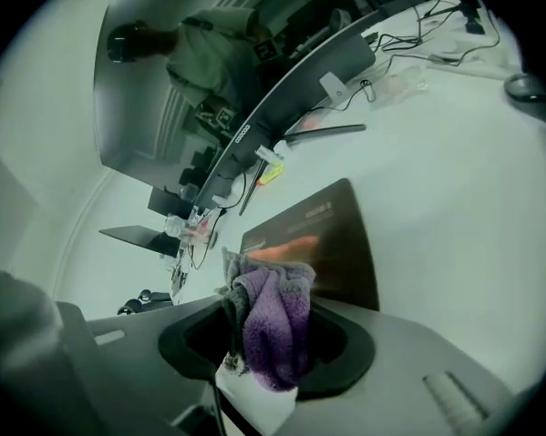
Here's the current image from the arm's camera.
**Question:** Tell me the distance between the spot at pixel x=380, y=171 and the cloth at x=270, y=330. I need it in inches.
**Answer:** 6.7

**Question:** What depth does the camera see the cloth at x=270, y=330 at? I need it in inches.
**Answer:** 2.5

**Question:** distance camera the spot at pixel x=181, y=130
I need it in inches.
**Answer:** 8.7

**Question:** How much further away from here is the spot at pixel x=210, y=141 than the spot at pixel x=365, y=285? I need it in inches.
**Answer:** 6.1

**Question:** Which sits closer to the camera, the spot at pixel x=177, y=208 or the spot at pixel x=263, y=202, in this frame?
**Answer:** spot at pixel x=263, y=202

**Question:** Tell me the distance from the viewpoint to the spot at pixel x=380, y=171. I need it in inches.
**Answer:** 4.8

